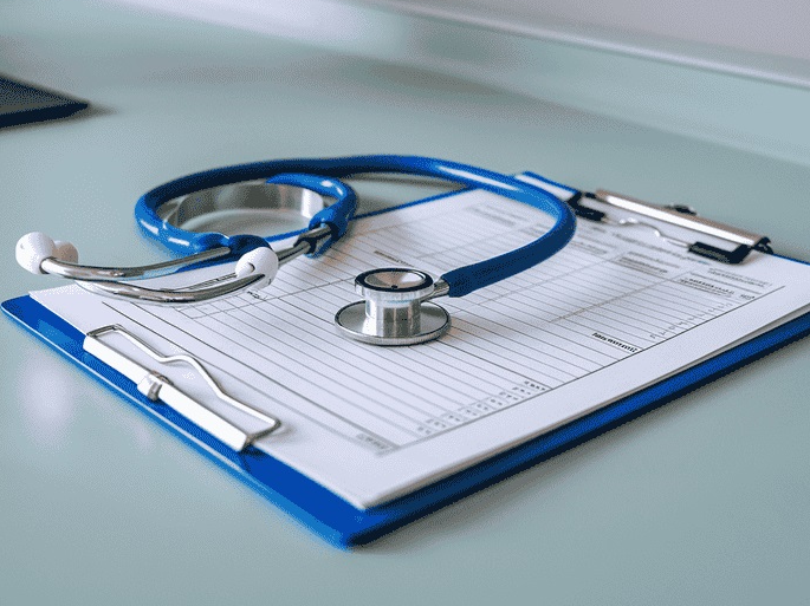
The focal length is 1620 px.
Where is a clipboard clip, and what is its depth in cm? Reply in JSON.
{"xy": [175, 393], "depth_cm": 58.8}
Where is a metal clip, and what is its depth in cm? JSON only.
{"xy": [679, 221], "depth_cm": 77.3}
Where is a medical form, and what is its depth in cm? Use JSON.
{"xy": [483, 356], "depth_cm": 62.8}
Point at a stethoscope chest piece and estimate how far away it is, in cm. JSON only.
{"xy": [395, 308], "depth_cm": 63.9}
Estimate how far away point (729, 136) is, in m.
0.989
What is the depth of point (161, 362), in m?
0.610
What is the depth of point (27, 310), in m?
0.668
